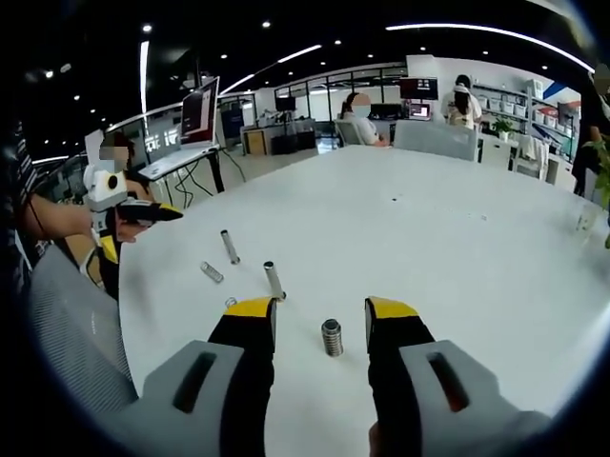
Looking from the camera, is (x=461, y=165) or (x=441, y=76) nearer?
(x=461, y=165)

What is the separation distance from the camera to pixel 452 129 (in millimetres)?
795

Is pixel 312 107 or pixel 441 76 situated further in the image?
pixel 312 107

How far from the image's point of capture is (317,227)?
40.6cm

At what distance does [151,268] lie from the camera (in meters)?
0.30

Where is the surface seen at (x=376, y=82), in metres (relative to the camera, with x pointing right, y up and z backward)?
(1.686, 3.657, -4.360)

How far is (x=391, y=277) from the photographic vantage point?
0.26 m

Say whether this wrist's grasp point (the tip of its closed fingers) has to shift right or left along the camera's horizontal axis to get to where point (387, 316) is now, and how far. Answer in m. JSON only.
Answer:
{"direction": "right", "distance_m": 0.031}

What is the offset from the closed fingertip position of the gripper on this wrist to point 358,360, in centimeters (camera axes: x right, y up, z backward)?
(4.0, -7.7, -3.2)

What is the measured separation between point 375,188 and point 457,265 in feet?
1.24

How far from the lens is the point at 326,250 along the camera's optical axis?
1.088 ft

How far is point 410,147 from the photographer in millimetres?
994

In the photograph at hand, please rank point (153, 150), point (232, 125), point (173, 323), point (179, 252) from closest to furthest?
point (173, 323) → point (179, 252) → point (153, 150) → point (232, 125)

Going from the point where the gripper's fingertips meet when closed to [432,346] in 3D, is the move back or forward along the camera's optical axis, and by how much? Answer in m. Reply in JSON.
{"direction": "back", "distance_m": 0.071}

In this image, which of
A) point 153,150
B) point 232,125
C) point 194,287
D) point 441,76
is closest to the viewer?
point 194,287

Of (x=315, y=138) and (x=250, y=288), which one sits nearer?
(x=250, y=288)

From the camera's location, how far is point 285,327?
0.20 m

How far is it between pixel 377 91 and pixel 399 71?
34.49 inches

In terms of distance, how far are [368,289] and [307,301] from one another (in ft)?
0.26

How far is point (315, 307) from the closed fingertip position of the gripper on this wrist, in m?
0.11

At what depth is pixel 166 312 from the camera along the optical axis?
0.21m

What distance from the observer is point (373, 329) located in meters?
0.08

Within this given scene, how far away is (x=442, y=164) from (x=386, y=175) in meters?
0.40

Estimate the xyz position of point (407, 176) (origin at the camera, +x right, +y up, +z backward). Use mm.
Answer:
(344, 152, -673)

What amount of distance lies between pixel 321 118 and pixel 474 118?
4585mm

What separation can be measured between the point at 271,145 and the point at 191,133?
14.242 feet

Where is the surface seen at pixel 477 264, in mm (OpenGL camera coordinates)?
(267, -75, -241)
